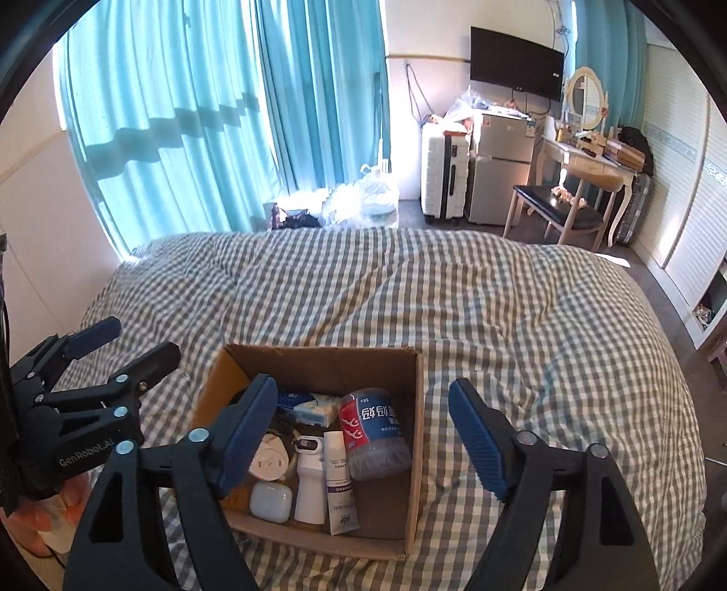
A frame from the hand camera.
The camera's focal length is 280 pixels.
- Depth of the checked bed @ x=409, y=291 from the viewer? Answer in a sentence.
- The camera sees the checked bed @ x=409, y=291 at a depth of 43.8 cm.
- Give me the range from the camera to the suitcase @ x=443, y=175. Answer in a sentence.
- From where the picture was taken, the suitcase @ x=443, y=175 is about 156.5 cm away.
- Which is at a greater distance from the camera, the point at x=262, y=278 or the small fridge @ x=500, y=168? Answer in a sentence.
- Of the point at x=262, y=278 and the small fridge @ x=500, y=168, the one farther from the camera is the small fridge @ x=500, y=168.
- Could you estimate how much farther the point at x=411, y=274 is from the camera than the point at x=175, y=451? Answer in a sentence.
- Compared with the point at x=175, y=451, the point at x=411, y=274 is farther from the lens by 39.2 cm.
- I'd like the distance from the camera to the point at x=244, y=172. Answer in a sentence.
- Relative to the camera, the point at x=244, y=172 sits at a depth of 153.4 cm.
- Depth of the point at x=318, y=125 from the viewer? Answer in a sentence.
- The distance between the lens and the point at x=318, y=125 is 181.1 cm.
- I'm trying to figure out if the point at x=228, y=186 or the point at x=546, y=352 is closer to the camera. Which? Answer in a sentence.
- Between the point at x=228, y=186 and the point at x=546, y=352, the one more in the foreground is the point at x=546, y=352.
